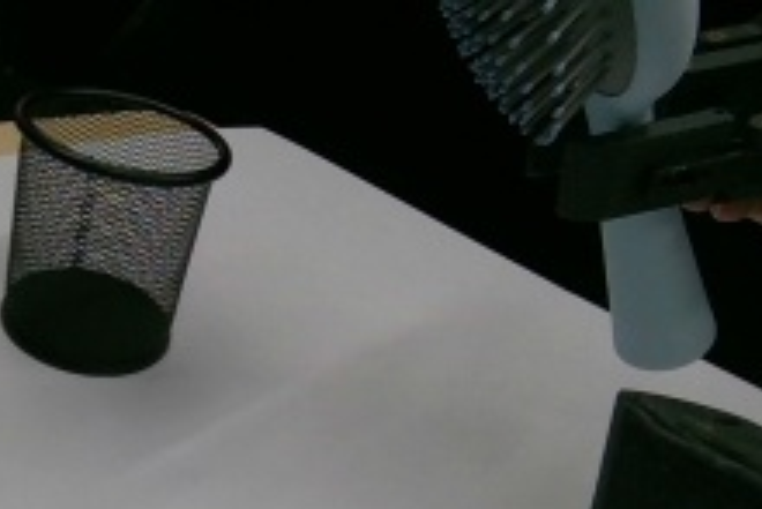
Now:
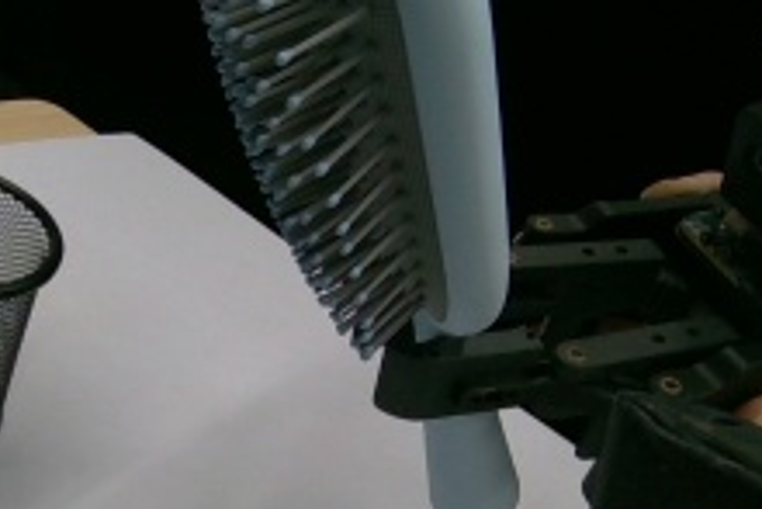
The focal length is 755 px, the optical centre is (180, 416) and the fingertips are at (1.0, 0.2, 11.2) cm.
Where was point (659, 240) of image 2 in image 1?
out of view
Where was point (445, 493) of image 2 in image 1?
[629, 322]
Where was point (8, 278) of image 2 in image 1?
[185, 170]
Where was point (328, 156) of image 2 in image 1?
out of view
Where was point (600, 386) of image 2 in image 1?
out of view
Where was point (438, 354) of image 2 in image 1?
[621, 139]
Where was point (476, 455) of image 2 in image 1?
[665, 277]
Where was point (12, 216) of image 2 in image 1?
[181, 138]
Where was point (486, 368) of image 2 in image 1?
[675, 148]
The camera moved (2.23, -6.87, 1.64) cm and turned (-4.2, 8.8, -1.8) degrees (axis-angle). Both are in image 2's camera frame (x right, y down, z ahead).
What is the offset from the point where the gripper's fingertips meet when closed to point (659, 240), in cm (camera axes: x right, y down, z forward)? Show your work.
Match in image 1: out of view, so can't triangulate
Estimated depth ≈ 22.9 cm
Right of the camera ≈ 14.7 cm
Down from the camera ≈ -5.4 cm
Offset = (right, down, depth) - fingertips = (14.7, -5.4, 22.9) - (1.0, 0.2, 11.2) = (13.7, -5.6, 11.7) cm
Is that point where the fingertips would close? no
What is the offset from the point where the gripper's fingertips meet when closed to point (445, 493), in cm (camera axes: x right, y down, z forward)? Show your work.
Match in image 1: (629, 322)
Lens distortion: small
Without the rotation = (629, 322) rotated by (4.2, -8.8, 1.8) degrees = (491, 286)
Shift in y = 286 - 493 = -207 px
Pixels from centre = 286 - 416 = -130 px
Depth = (focal length * move down - pixels from centre * move ahead) / shift = (755 * (-6.87) - (-130) * 1.64) / (-207) = (-5186.85 - (-213.2)) / (-207) = -4973.65 / (-207) = 24.0 cm
Right of the camera = (x - centre x) * depth / focal length = (445 - 180) * 24.0 / 755 = 8.4 cm
Down from the camera = (y - centre y) * depth / focal length = (493 - 416) * 24.0 / 755 = 2.4 cm
Offset = (right, down, depth) - fingertips = (8.4, 2.4, 24.0) - (1.0, 0.2, 11.2) = (7.4, 2.2, 12.8) cm
Is that point where the fingertips would close? no
